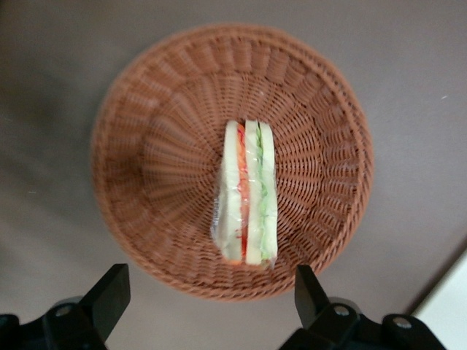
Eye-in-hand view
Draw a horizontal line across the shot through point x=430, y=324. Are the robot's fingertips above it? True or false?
True.
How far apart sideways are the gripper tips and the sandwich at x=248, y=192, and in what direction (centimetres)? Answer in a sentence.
The side-to-side move that centers the gripper on the sandwich at x=248, y=192 is 2.5 centimetres right.
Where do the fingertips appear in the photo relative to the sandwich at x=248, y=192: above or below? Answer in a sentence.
The fingertips appear below the sandwich at x=248, y=192 in the photo.
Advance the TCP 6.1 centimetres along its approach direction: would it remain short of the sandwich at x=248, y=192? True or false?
true
